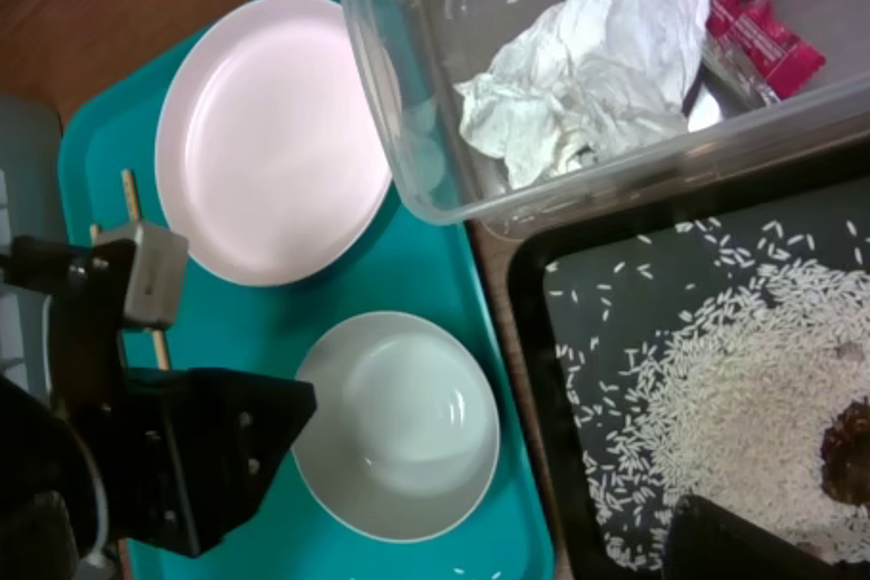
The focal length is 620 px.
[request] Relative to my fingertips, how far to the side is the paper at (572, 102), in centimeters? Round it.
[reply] 10 cm to the right.
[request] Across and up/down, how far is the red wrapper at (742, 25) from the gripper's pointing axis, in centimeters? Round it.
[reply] 16 cm to the right, 7 cm up.
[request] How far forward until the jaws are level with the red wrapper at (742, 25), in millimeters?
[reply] 216 mm.
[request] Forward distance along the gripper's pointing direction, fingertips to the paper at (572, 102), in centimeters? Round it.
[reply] 24 cm.
